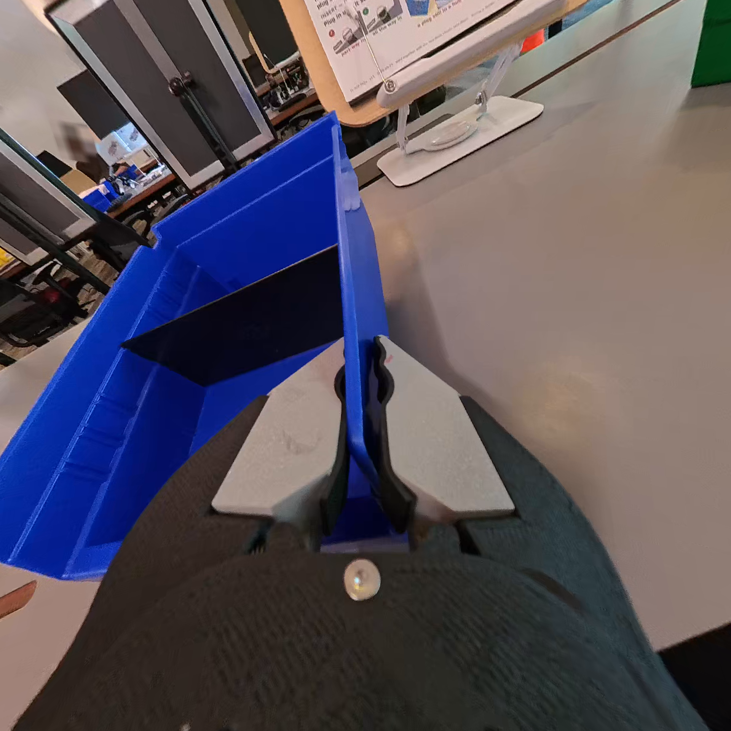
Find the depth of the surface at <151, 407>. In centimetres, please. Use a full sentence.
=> The distance between the lens and the surface at <151, 407> is 24cm.
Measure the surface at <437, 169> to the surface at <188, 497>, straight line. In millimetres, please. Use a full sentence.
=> A straight line from the surface at <437, 169> to the surface at <188, 497> would be 507mm long.
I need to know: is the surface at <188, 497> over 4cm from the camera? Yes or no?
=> yes
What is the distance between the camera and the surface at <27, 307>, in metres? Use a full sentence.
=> In this image, the depth of the surface at <27, 307> is roughly 1.99m.
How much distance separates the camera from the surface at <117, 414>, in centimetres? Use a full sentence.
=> The estimated depth of the surface at <117, 414> from the camera is 22cm.
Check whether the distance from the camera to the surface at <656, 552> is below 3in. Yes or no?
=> no
